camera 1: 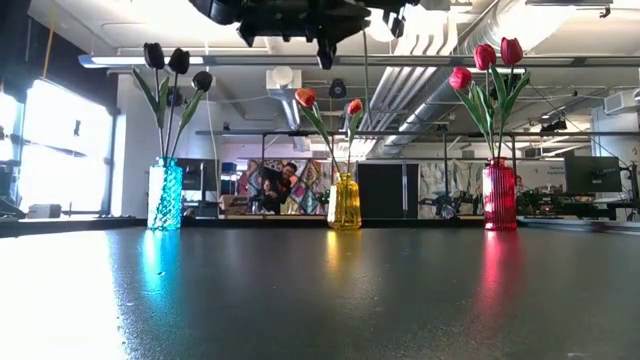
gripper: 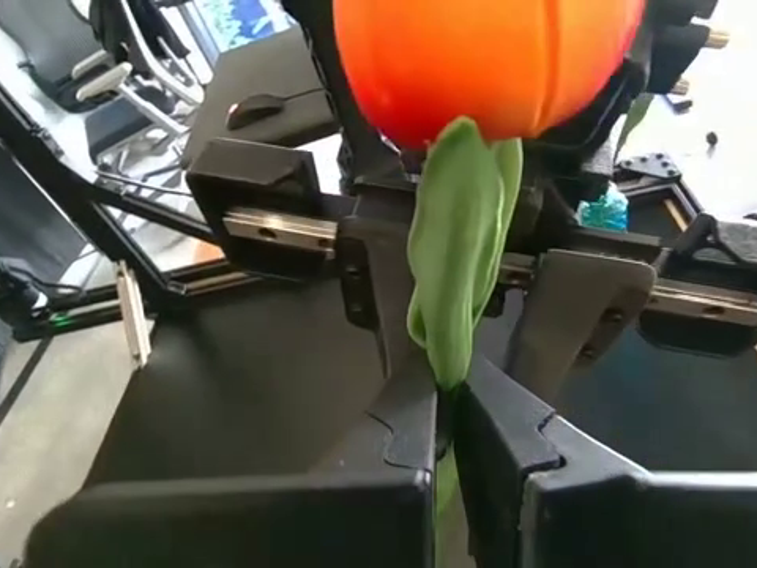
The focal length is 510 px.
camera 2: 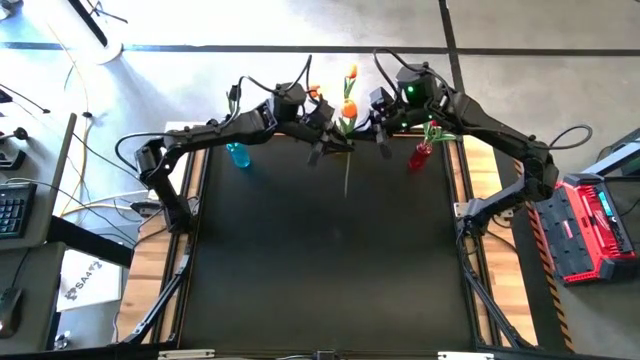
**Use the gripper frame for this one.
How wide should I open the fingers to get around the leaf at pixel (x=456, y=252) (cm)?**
1.8 cm.

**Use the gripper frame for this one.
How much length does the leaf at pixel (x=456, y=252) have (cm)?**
4.0 cm.

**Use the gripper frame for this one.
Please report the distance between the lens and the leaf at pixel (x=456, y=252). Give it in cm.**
8.8 cm.

